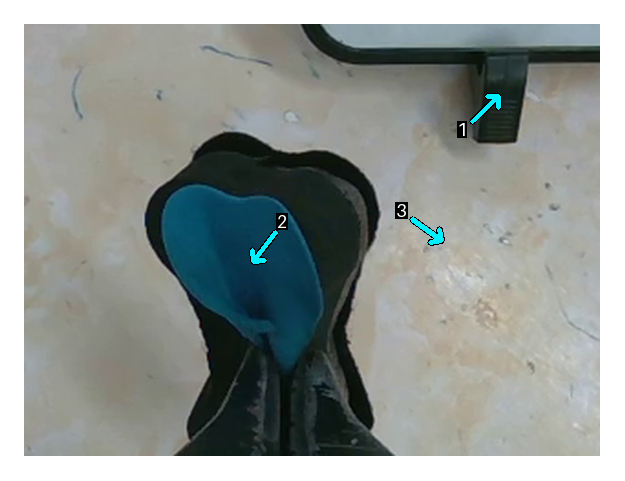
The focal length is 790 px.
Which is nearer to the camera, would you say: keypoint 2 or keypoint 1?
keypoint 2
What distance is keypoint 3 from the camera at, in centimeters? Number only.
26.7
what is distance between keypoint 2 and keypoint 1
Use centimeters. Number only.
15.0
